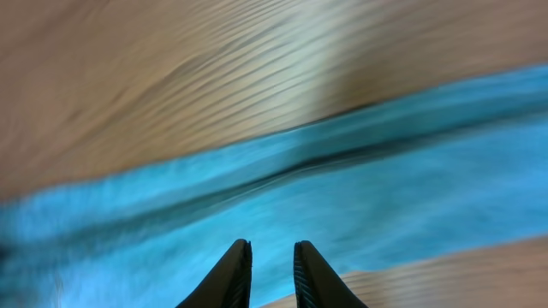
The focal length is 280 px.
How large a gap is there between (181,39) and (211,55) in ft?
0.110

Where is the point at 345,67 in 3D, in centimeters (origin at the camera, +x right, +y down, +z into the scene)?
(6.7, -7.8, 25.2)

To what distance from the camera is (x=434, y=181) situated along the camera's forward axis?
27.2cm

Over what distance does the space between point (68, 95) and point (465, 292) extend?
0.505m

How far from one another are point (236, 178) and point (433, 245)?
22.6 cm

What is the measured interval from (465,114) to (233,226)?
269mm

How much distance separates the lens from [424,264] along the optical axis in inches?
12.05

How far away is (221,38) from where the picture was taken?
0.264 metres

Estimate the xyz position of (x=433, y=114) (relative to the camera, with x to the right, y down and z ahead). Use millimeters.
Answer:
(147, -35, 251)

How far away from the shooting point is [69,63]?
306 mm

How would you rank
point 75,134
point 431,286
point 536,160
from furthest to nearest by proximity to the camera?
point 75,134 > point 431,286 > point 536,160

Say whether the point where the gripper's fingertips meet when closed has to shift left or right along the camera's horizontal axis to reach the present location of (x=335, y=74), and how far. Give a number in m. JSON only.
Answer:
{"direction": "right", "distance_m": 0.059}

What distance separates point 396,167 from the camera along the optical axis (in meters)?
0.274

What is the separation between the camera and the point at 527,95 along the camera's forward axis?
0.231 meters

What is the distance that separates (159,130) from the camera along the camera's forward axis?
12.31 inches

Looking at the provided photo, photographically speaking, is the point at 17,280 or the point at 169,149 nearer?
the point at 169,149

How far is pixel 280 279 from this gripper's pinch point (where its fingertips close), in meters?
0.282

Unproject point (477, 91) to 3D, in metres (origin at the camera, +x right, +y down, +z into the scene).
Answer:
(0.178, -0.053, 0.237)

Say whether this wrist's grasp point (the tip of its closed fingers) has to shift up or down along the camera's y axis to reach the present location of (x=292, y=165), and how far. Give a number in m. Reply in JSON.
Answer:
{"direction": "up", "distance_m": 0.021}

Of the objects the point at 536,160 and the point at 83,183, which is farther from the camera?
the point at 83,183

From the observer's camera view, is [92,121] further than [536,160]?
Yes

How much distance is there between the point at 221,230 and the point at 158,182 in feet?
0.316

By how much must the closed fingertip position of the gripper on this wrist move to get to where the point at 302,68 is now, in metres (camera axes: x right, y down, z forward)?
(0.029, -0.113, 0.165)

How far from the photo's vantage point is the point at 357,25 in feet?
0.781

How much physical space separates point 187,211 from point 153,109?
0.129 meters

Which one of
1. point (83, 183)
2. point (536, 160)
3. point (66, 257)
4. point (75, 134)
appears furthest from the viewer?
point (66, 257)

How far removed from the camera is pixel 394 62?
242 millimetres
